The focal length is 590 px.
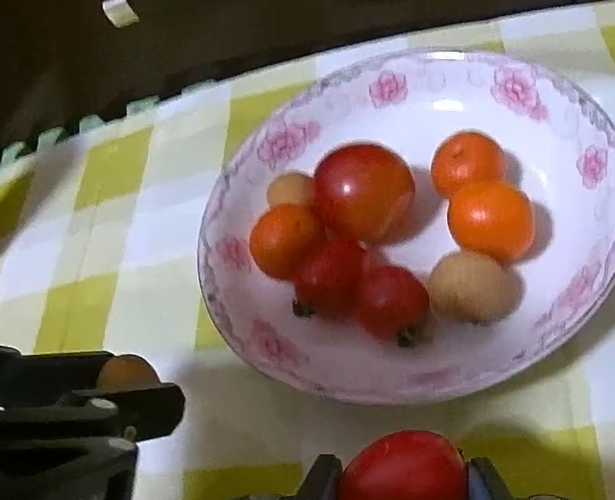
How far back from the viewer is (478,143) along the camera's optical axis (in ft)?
0.780

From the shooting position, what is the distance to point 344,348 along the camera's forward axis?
0.228 metres

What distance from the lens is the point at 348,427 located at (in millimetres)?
223

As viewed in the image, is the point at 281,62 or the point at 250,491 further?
the point at 281,62

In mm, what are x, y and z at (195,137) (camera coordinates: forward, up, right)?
(361, 71, -71)

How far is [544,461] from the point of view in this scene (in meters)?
0.186

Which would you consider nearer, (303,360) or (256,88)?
(303,360)

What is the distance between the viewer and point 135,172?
366mm

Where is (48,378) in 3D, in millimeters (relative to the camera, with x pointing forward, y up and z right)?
(193, -42, -94)

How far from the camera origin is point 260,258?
24.8 centimetres

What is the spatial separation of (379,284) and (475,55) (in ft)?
0.435

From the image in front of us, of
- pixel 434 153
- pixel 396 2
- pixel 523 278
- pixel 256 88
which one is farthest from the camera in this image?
pixel 256 88

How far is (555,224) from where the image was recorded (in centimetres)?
22.7

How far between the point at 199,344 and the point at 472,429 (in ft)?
0.441

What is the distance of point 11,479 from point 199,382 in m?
0.165

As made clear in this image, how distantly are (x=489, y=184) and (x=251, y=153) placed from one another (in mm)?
120

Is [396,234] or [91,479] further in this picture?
[396,234]

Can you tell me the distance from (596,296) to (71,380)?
0.185 meters

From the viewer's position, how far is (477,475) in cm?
11.7

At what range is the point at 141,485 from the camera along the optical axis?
24.0 centimetres

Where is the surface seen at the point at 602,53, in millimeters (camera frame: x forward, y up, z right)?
(281, 114, 156)

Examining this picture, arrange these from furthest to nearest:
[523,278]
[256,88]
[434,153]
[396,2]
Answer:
[256,88]
[396,2]
[434,153]
[523,278]

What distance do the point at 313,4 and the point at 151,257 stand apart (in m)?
0.177
